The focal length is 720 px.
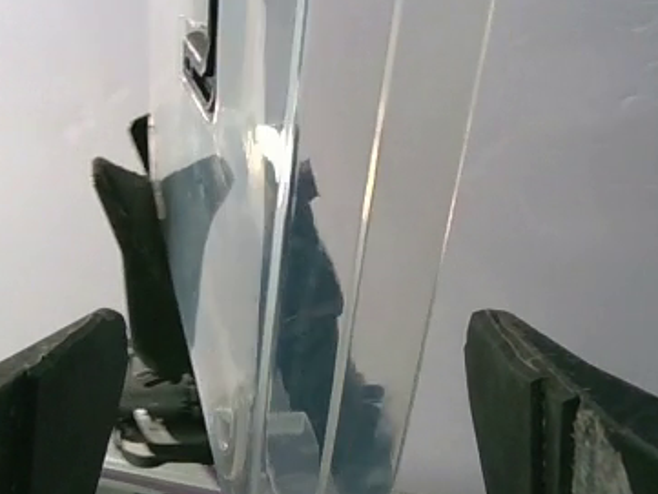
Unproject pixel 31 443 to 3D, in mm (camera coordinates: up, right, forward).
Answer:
(-27, -41, 100)

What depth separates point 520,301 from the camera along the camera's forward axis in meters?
0.690

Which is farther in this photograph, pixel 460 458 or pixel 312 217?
pixel 460 458

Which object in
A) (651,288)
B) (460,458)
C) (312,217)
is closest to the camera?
(312,217)

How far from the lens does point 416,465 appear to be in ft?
2.576

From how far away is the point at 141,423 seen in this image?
354mm

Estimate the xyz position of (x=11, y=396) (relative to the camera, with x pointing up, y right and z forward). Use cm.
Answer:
(-2.0, -4.2, 9.5)

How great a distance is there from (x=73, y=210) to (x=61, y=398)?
2.179 ft

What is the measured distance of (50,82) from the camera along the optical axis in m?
0.686

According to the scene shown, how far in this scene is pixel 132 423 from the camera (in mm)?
355

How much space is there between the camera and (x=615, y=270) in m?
0.660

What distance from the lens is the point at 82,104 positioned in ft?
2.254

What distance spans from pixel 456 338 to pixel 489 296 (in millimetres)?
57

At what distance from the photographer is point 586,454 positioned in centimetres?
8.4

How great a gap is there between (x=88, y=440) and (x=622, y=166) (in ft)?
1.936

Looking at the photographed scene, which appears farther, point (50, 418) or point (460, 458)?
point (460, 458)

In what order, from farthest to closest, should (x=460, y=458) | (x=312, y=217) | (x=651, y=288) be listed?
(x=460, y=458) > (x=651, y=288) > (x=312, y=217)

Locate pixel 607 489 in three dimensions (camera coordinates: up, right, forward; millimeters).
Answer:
(-26, 30, 78)

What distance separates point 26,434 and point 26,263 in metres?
0.733

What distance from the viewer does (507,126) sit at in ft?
2.059

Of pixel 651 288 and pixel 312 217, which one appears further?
pixel 651 288

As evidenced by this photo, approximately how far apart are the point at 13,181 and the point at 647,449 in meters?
0.758

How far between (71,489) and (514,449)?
0.071m
